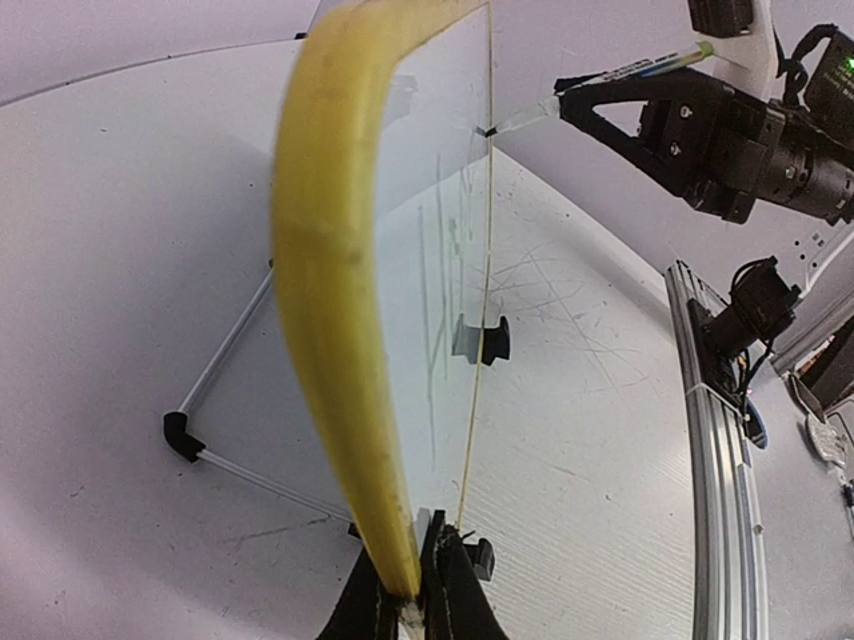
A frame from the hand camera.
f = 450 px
Does the marker at (669, 63) appear on the right-hand side relative to the gripper? Return a boolean.

True

From the tips of the fingers, how far forward along the approach axis is the marker at (669, 63) (m)?

0.159 m

Is moving up or moving down in the wrist cam view what aims the gripper at the marker at (669, 63)?

Up

